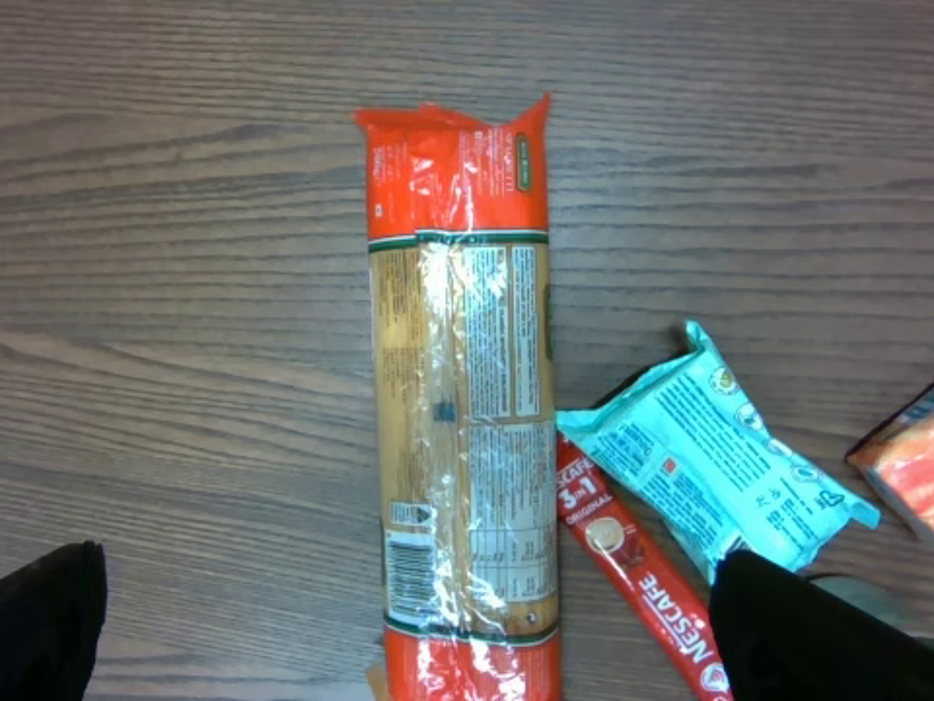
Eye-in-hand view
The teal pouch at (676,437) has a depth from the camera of 27.7 cm.
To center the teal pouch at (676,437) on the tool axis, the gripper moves 11.5 cm right and 8.0 cm down.
